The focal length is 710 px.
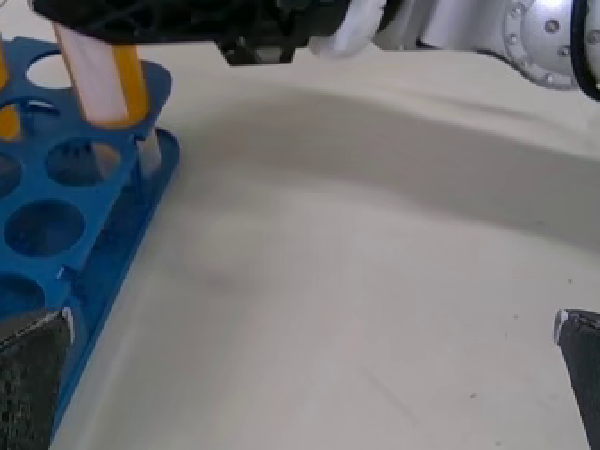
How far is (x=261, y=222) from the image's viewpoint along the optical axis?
321 millimetres

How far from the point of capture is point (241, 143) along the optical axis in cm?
35.5

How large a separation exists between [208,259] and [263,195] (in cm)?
4.7

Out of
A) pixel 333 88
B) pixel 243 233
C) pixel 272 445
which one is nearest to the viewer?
pixel 272 445

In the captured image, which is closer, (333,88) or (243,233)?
(243,233)

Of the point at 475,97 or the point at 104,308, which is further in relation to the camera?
the point at 475,97

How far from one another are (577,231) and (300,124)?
14.4 centimetres

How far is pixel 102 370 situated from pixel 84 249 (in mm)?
55

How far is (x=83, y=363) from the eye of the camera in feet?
0.844

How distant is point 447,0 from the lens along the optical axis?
0.899ft

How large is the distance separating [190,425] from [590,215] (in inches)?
8.54

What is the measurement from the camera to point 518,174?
361 mm

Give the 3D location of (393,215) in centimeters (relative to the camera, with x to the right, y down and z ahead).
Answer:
(4.3, -0.4, 33.2)

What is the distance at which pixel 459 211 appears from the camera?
1.112ft

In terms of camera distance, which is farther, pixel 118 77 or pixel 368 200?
pixel 368 200

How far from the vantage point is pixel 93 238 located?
23.7 cm

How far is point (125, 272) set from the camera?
287mm

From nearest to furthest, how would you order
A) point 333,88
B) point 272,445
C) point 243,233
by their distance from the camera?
point 272,445, point 243,233, point 333,88

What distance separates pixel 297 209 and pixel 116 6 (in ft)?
0.424

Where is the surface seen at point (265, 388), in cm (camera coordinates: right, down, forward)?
(-1.3, 6.2, 26.2)

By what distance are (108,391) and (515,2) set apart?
8.24 inches

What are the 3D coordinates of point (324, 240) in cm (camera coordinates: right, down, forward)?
(1.0, 0.7, 31.7)

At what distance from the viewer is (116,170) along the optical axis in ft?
0.860
